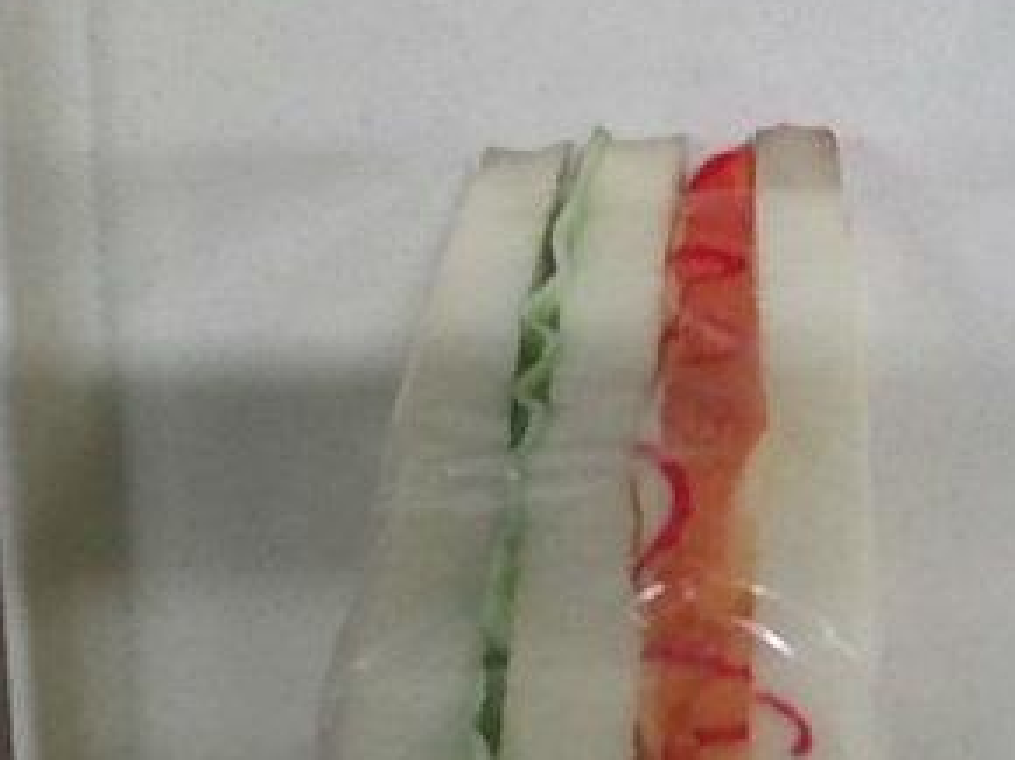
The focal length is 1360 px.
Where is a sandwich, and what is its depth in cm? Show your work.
Position in the image: (614, 681)
Opposite edges: (330, 682), (880, 682)
Size in the image = 880 - 330 = 550 px
Actual size ≈ 5.2 cm
Distance from the camera = focal length * actual size / size in the image = 1360 * 5.2 / 550 = 12.9 cm
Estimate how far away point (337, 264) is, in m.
0.187
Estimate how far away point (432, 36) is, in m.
0.184
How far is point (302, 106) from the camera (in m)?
0.185
